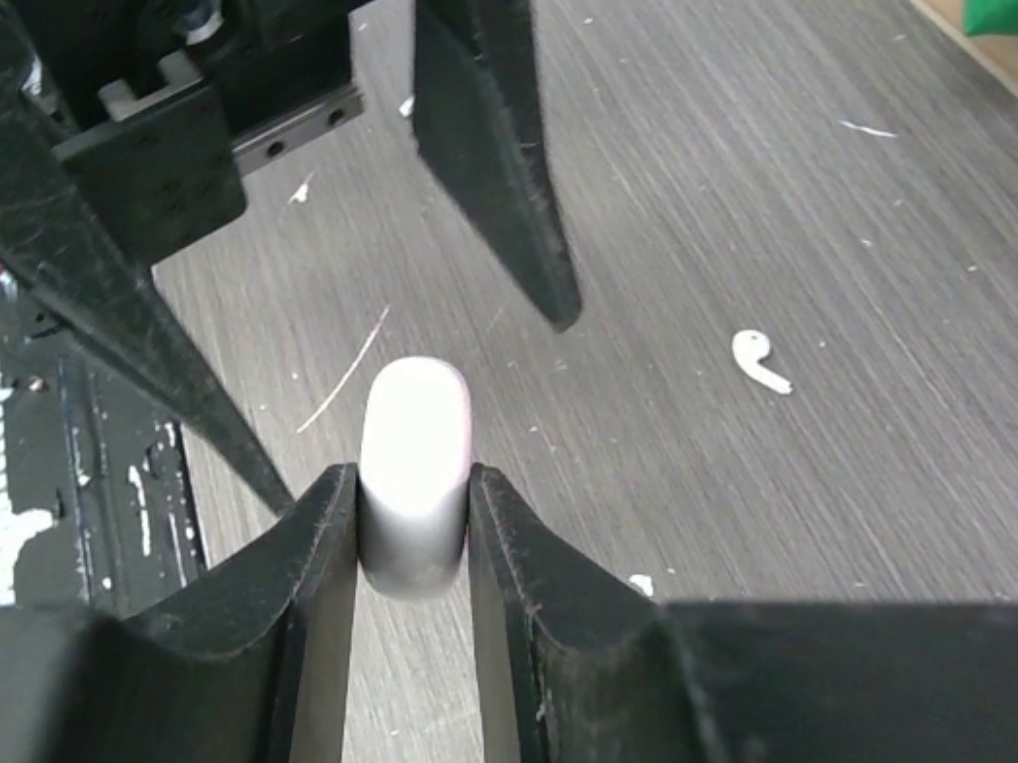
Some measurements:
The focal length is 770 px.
Query: How far should the jaws open to grab the closed white charging case @ x=412, y=424 in centimetres? Just the number.
Result: 1.9
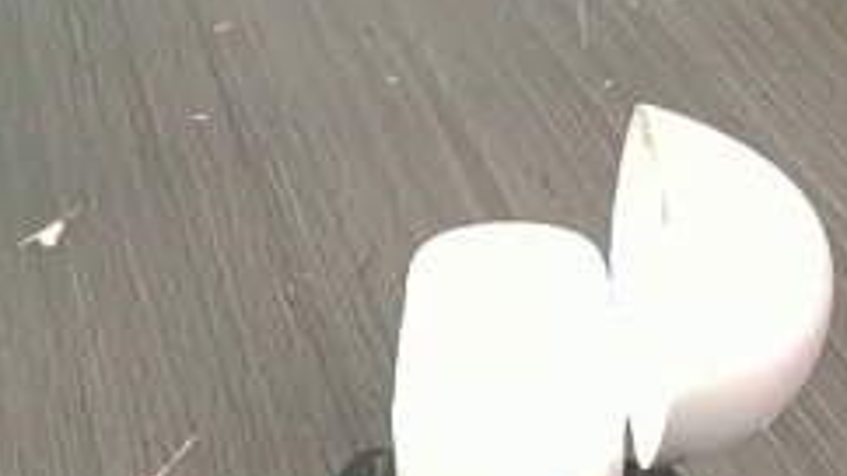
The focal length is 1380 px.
Query: How far should the jaws open to grab the lid @ x=729, y=299 in centimetres? Just the number.
Result: 2.0
